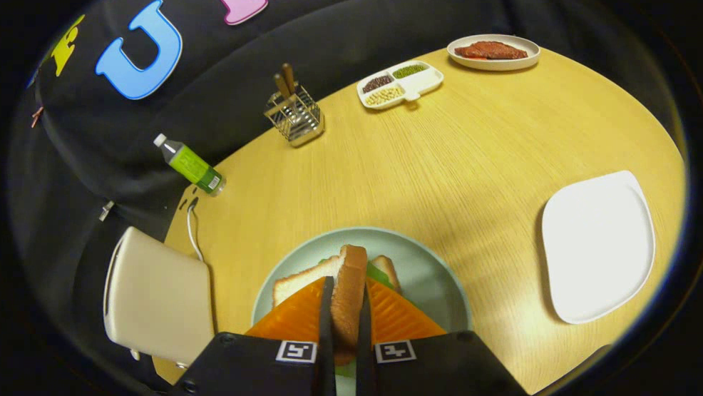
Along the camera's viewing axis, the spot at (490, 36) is 13 inches out.
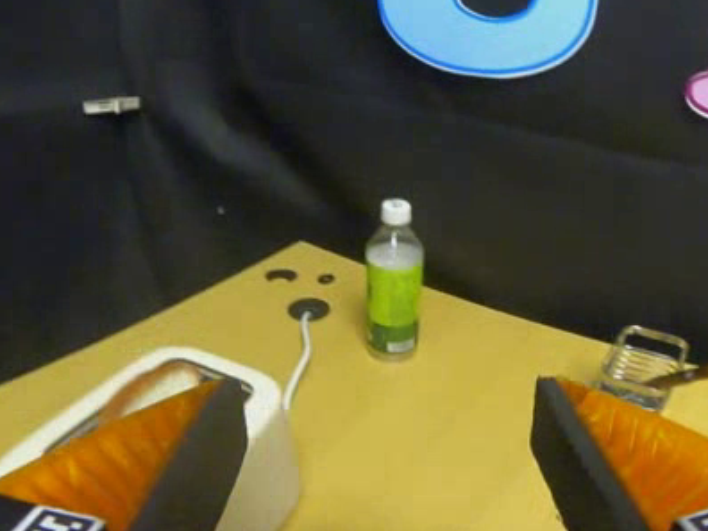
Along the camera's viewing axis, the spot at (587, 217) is 26 inches out.
